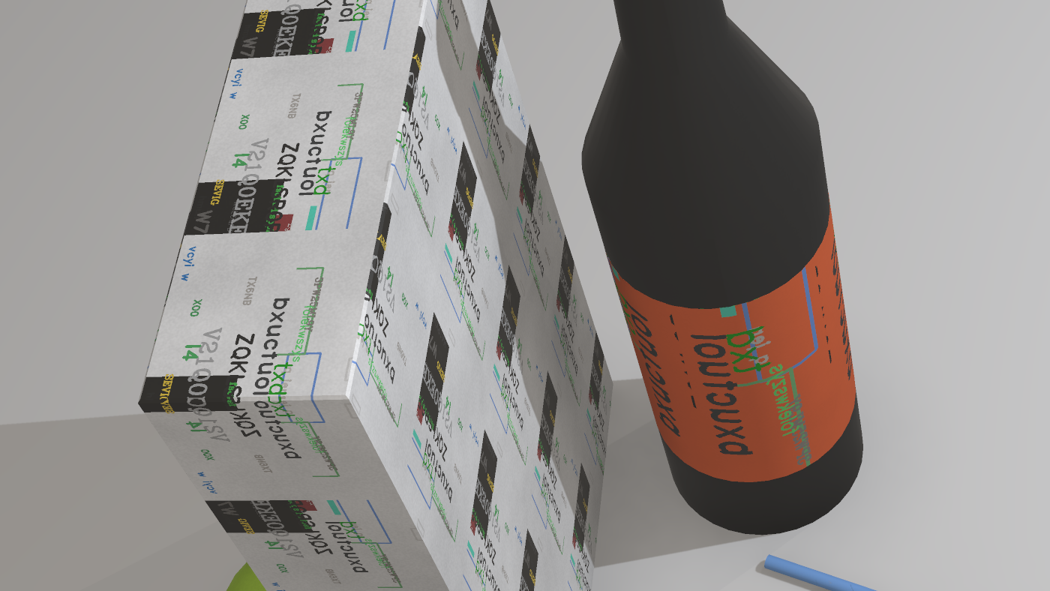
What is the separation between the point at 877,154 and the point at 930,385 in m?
0.121

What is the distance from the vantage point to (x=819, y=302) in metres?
0.641

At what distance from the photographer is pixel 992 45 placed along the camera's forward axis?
85.4 centimetres

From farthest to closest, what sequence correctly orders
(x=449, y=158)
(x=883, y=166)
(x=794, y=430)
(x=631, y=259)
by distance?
(x=883, y=166) > (x=794, y=430) > (x=631, y=259) > (x=449, y=158)

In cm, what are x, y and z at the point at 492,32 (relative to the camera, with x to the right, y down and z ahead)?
(-1.0, -8.4, 61.6)

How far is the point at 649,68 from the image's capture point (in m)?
0.563

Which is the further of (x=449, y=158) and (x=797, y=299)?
(x=797, y=299)

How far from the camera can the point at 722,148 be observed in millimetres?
575

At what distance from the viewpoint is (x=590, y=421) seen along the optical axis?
0.745 meters

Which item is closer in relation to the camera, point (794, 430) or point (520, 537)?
point (520, 537)

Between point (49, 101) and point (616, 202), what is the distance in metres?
0.457

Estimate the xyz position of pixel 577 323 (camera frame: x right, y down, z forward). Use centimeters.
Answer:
(2.0, 1.1, 72.7)

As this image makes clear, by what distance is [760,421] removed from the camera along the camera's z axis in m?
0.672

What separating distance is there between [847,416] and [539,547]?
13.0 cm

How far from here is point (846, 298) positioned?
2.598 feet

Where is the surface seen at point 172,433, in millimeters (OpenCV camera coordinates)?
(-90, 35, 493)

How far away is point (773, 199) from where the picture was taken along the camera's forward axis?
58.8 cm

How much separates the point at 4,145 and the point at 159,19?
0.102 meters

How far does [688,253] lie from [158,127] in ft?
1.362

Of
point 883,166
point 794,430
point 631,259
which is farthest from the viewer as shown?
point 883,166

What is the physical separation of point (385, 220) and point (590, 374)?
0.258 metres

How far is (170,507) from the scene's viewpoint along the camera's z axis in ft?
2.633
